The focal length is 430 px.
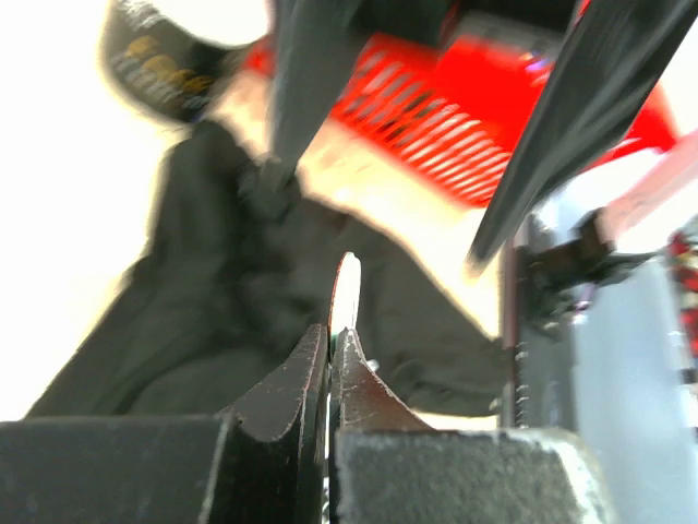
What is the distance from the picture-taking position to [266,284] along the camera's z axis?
0.904 feet

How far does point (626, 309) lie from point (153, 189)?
81.5cm

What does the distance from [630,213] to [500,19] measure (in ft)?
1.32

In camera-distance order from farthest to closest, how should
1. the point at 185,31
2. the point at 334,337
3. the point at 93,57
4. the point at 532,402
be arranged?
the point at 532,402 > the point at 93,57 > the point at 185,31 > the point at 334,337

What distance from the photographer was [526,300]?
0.58 meters

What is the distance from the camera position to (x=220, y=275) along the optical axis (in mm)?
315

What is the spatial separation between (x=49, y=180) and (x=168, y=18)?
135mm

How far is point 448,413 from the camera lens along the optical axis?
423mm

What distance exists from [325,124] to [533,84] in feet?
0.71

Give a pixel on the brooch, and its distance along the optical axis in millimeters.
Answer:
(346, 286), 147 millimeters

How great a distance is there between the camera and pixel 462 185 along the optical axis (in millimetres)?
546

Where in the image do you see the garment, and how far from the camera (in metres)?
(218, 306), 0.306 metres

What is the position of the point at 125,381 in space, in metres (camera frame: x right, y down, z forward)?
(-0.142, 0.071, 0.260)

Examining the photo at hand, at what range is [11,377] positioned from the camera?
0.24 metres

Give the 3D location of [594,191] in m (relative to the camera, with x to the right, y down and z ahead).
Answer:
(0.501, -0.155, 0.883)

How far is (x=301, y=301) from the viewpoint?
0.29 meters

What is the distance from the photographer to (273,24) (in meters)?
0.15

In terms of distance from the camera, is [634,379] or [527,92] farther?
[634,379]

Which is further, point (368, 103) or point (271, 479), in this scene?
point (368, 103)
